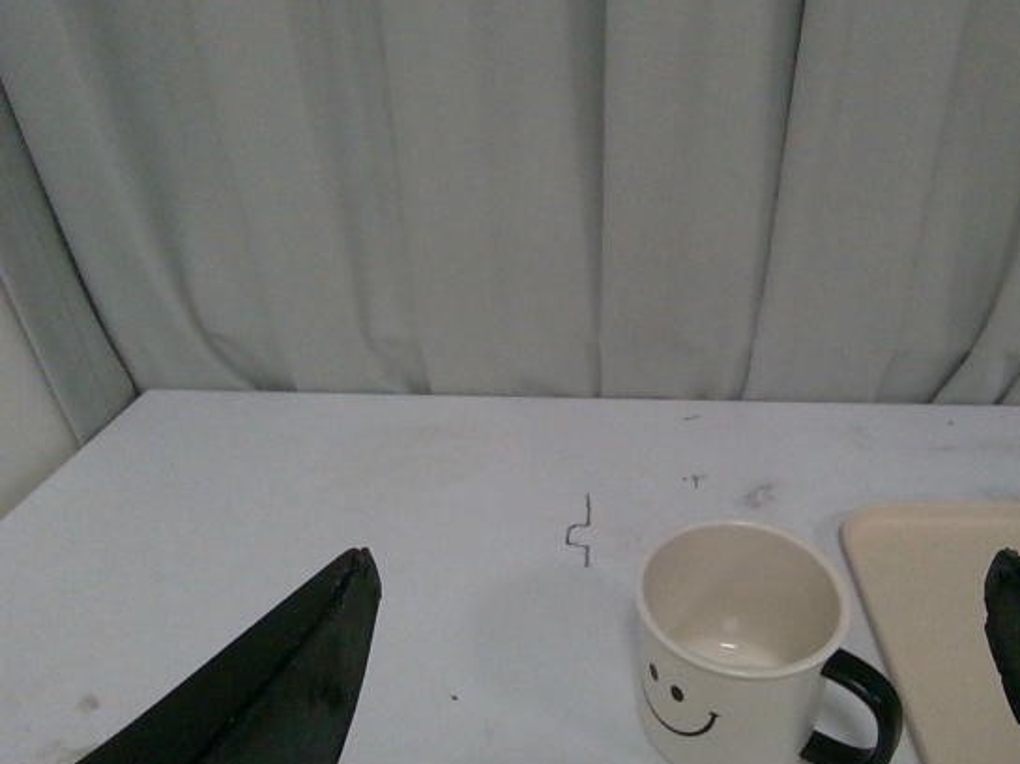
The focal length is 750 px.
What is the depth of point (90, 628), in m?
0.42
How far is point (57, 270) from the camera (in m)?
0.55
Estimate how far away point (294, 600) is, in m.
0.09
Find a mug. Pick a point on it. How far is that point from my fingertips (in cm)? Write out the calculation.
Where the fingertips would meet: pixel (663, 555), depth ≈ 10.2 cm
Mug: pixel (742, 607), depth ≈ 39.6 cm
Forward = object depth - fingertip depth = 39.6 - 10.2 = 29.4 cm
Right of the fingertips ≈ 6.7 cm
Down from the fingertips ≈ 9.0 cm
Straight-line distance = √(forward² + right² + down²) = √(29.4² + 6.7² + 9.0²) = 31.5 cm
